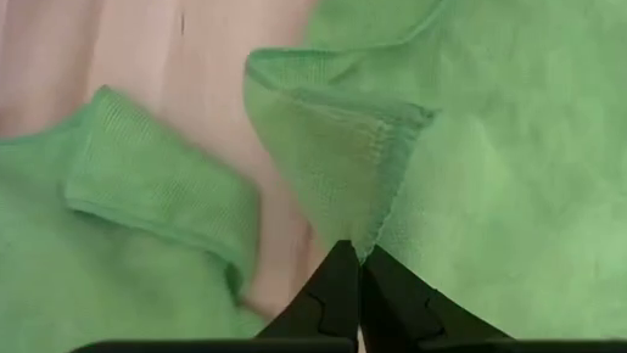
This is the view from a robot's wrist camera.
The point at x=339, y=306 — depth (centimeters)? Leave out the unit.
6.8

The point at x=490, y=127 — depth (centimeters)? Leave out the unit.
22.2

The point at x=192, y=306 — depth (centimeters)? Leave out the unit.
20.1

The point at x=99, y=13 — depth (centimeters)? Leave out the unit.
22.8

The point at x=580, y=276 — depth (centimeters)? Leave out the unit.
21.5

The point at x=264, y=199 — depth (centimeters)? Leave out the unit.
22.0

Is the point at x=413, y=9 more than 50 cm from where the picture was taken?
nope

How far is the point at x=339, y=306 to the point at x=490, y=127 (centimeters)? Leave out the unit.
18.9

